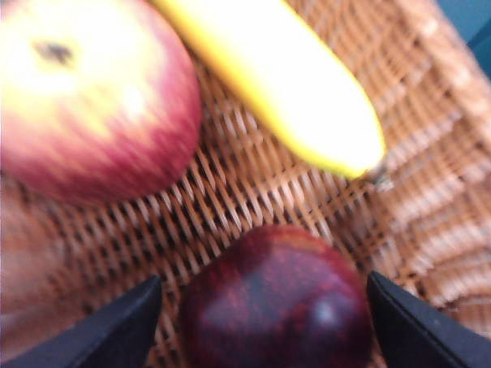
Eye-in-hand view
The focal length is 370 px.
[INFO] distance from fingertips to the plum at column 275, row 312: 0.025 metres
